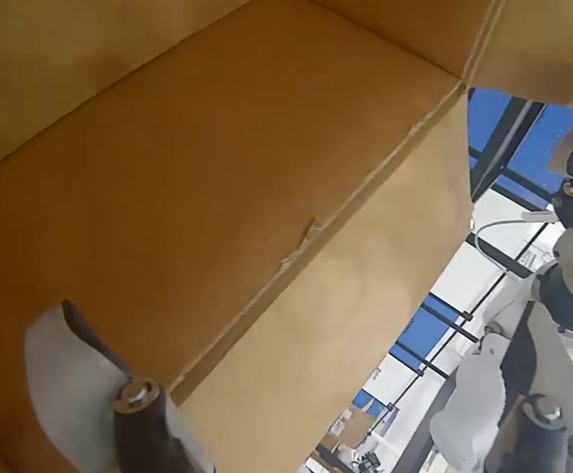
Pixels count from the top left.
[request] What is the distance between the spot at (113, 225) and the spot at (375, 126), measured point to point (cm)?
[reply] 14.6 cm
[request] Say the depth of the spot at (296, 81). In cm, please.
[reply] 23.0 cm
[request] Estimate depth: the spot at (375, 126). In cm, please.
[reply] 21.2 cm
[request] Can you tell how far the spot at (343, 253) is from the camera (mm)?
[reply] 196 mm
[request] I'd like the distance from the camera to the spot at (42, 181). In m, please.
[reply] 0.203 m
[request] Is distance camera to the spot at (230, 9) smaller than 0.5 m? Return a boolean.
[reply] true
